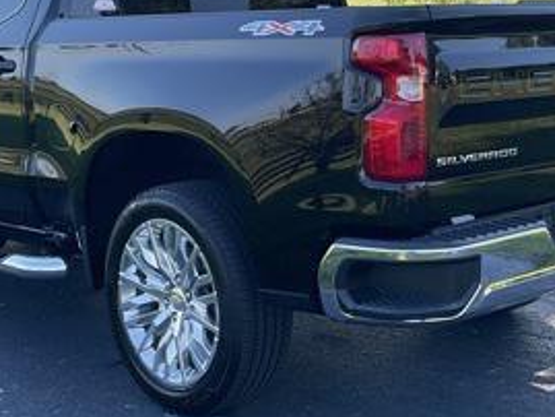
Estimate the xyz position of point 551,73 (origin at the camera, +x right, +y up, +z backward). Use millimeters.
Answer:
(996, 489, -3847)

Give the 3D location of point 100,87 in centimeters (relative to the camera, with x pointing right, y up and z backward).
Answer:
(-72, 49, -434)

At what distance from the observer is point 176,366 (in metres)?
4.27

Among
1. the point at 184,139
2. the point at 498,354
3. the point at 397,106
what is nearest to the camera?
the point at 397,106

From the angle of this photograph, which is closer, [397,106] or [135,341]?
[397,106]

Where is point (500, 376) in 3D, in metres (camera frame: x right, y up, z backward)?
(0.96, -0.72, -4.67)

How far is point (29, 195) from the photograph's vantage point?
4.87 m

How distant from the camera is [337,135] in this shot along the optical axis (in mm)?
3506

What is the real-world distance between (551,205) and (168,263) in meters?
1.49

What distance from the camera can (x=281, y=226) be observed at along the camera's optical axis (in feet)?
12.3

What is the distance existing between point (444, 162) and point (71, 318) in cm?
269

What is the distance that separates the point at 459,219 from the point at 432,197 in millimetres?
177

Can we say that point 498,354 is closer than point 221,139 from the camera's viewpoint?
No

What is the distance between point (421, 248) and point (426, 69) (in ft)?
1.88

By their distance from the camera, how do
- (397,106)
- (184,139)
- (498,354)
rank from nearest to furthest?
(397,106), (184,139), (498,354)

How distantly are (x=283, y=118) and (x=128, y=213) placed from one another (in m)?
0.95

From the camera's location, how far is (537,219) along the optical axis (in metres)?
3.80

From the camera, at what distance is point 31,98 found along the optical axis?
15.4 feet

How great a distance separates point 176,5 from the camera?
4.99 meters

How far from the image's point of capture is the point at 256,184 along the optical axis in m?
3.80

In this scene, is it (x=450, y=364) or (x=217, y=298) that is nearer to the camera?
(x=217, y=298)

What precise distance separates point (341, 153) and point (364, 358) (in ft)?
5.52

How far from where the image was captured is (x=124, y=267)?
174 inches
